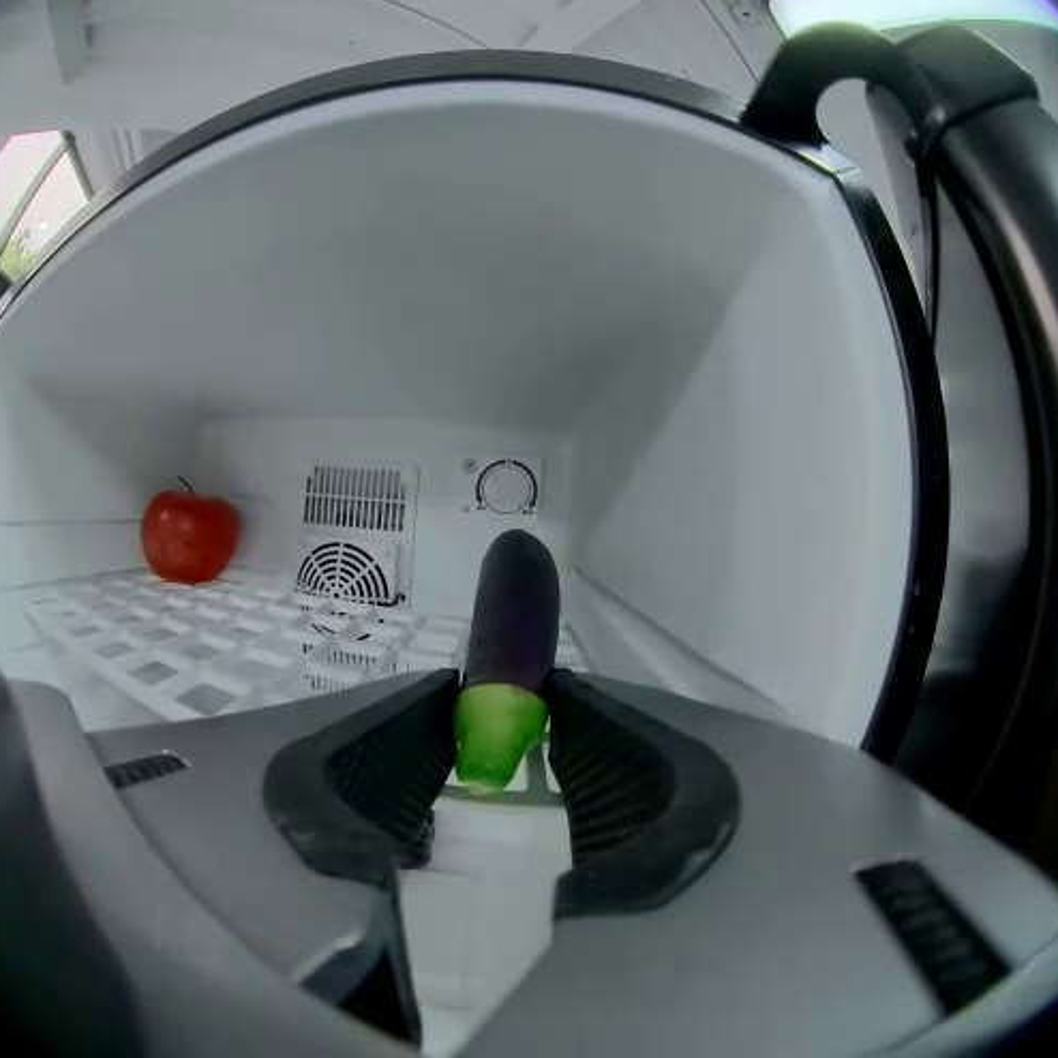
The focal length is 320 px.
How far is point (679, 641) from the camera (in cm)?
8.5
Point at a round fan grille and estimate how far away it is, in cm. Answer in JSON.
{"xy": [348, 579], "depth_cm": 23.0}
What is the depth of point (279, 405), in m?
0.210
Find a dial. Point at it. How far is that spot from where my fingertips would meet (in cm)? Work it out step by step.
Where the fingertips would meet: at (485, 660), depth ≈ 10.7 cm
Dial: at (508, 487), depth ≈ 23.9 cm
Forward = object depth − fingertip depth = 23.9 − 10.7 = 13.2 cm
Right of the fingertips ≈ 0.9 cm
Down from the fingertips ≈ -6.9 cm
Distance = √(forward² + right² + down²) = √(13.2² + 0.9² + (-6.9)²) = 14.9 cm
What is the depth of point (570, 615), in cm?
20.8
